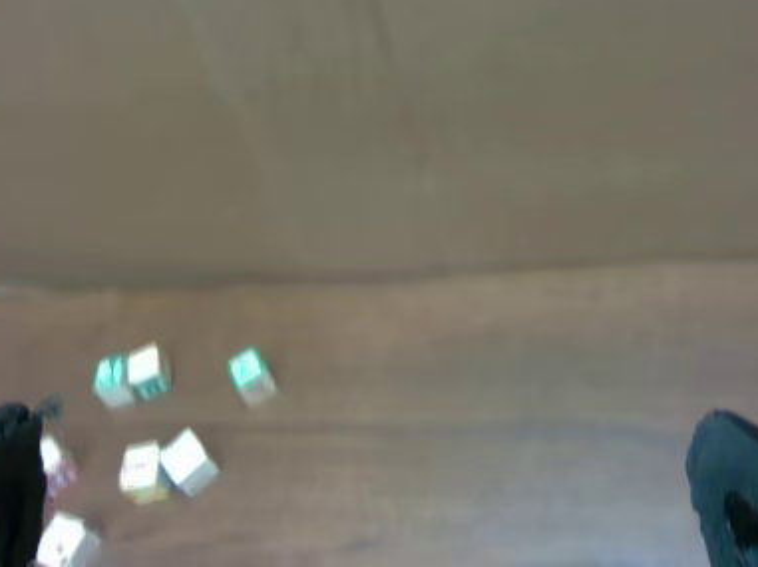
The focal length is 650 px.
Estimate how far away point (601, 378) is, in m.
0.51
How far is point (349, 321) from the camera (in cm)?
61.8
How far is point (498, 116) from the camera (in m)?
0.50
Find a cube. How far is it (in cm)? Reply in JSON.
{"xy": [191, 470], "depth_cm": 50.9}
